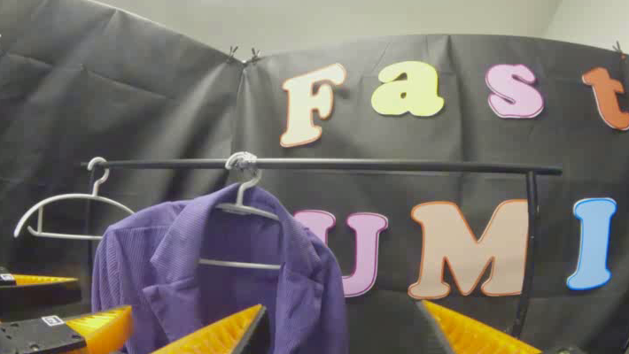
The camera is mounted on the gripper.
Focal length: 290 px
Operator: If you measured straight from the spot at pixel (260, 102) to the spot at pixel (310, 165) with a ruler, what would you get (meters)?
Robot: 0.806
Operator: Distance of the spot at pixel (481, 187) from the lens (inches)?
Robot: 25.9
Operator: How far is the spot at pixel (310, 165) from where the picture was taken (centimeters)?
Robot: 43.1
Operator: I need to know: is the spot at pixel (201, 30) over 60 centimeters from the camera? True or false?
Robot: True.
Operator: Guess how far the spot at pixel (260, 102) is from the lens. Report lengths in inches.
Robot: 44.5
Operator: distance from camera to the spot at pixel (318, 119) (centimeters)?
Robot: 96.9
